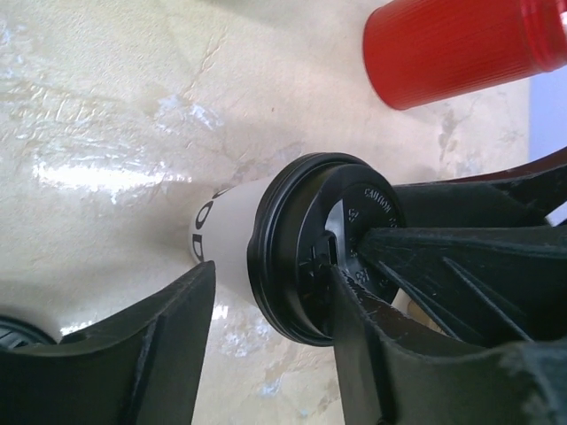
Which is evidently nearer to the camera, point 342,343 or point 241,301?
point 342,343

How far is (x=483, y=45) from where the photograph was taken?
25.8cm

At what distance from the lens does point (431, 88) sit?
1.033 ft

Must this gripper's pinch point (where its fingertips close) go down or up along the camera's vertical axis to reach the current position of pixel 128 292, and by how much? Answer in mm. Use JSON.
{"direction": "down", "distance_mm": 22}

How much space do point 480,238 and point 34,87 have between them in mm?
225

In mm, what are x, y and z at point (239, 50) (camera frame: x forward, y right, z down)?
(251, -36, -121)

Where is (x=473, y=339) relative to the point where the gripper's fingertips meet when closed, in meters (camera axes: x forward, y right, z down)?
(0.001, 0.089, 0.030)

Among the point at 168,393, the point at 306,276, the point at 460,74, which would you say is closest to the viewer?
the point at 168,393

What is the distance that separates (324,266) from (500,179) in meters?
0.11

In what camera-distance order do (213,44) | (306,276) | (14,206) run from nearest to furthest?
(306,276) → (14,206) → (213,44)

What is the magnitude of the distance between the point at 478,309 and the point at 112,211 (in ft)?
0.65

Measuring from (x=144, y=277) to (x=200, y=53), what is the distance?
15.2 centimetres

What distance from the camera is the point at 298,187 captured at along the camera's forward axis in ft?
0.47

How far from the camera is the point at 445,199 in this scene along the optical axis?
189 millimetres

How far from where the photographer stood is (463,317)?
0.494 ft

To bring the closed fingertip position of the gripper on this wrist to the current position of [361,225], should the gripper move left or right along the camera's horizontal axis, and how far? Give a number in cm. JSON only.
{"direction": "right", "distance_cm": 4.1}

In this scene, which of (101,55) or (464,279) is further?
(101,55)

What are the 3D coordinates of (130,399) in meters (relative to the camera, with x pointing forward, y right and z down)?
(0.069, -0.032, 0.037)

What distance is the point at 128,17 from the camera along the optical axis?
0.670 ft

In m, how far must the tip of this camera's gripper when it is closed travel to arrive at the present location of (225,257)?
0.03

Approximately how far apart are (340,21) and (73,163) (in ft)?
0.84

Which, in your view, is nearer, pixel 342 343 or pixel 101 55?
pixel 342 343

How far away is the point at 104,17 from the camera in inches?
7.74

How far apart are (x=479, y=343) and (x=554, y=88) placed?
69.5 cm

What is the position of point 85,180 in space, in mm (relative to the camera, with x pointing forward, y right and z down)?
(192, -114, -20)

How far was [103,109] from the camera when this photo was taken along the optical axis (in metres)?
0.20

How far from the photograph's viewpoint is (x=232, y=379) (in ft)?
0.82
